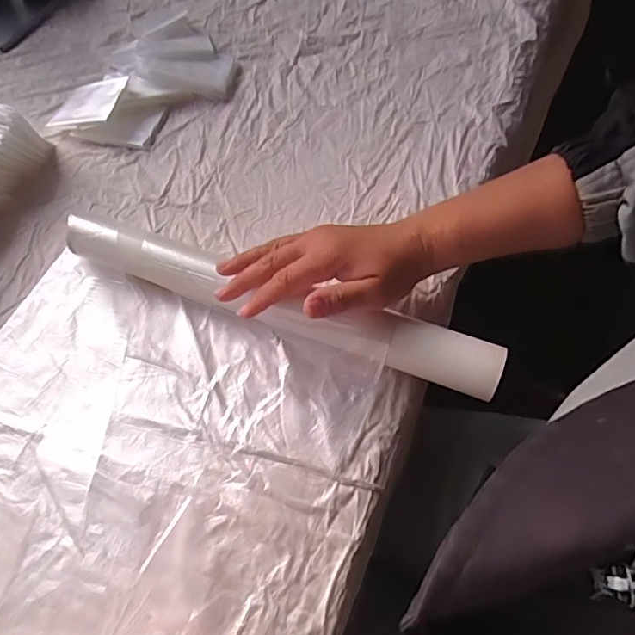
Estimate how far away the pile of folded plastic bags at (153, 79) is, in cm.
56.8
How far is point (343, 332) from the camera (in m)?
0.384
